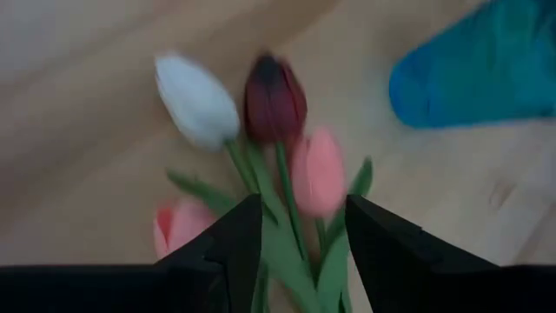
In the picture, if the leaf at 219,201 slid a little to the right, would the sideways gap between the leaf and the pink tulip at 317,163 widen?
no

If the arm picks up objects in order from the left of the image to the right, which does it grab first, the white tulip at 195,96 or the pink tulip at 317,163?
the white tulip

